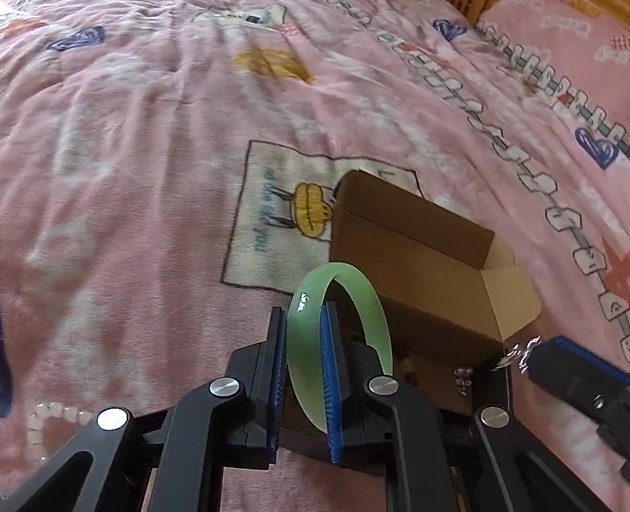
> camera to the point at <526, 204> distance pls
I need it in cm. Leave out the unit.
39.0
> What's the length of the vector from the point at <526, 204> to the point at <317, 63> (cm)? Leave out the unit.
37.0
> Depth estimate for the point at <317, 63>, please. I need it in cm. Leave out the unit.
50.7
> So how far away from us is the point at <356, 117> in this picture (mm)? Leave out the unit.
421
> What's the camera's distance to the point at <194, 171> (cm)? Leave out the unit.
30.1
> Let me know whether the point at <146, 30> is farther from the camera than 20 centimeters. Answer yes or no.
yes
